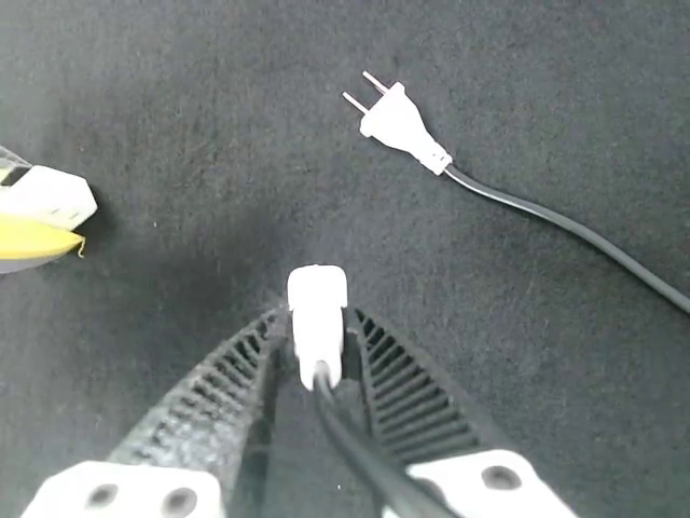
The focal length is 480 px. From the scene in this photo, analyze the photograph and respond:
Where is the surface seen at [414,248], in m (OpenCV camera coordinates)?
(0.024, -0.004, 0.203)

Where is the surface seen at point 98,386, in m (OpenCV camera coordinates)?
(-0.119, 0.059, 0.226)

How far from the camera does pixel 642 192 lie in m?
0.188

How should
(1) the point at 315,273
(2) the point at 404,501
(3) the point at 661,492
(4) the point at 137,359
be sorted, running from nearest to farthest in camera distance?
(2) the point at 404,501 < (1) the point at 315,273 < (3) the point at 661,492 < (4) the point at 137,359

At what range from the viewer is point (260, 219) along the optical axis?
0.220 metres

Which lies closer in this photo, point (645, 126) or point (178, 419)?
point (178, 419)

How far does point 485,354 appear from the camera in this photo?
19.2 cm

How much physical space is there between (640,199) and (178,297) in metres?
0.198

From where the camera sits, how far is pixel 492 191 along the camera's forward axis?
197mm

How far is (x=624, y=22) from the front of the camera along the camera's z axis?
0.197 meters

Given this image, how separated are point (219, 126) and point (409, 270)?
0.370ft

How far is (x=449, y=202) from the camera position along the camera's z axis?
0.202 metres

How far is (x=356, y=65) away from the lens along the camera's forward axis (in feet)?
0.719

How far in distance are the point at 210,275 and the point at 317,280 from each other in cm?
10.6

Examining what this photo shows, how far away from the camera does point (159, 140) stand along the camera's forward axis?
0.236 metres

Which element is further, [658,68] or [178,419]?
[658,68]

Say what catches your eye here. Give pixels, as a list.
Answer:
- black cord (356, 459)
